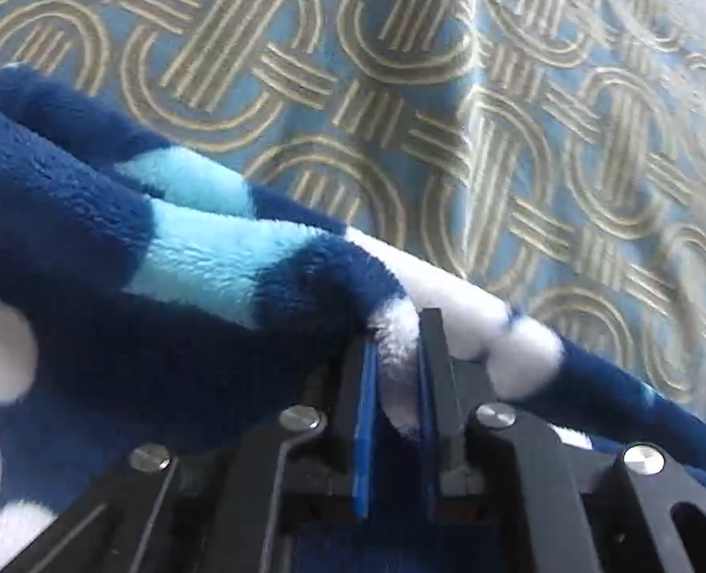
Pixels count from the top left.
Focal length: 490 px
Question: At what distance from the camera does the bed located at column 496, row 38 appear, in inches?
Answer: Roughly 7.6 inches from the viewpoint.

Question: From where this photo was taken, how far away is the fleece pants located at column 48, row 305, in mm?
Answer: Somewhere near 124 millimetres.

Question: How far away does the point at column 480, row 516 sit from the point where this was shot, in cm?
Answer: About 7.4 centimetres from the camera.

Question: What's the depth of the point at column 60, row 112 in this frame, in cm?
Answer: 12.5 centimetres, roughly.

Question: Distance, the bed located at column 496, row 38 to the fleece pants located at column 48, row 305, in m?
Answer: Roughly 0.208 metres.

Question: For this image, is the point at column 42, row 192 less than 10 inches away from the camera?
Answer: yep

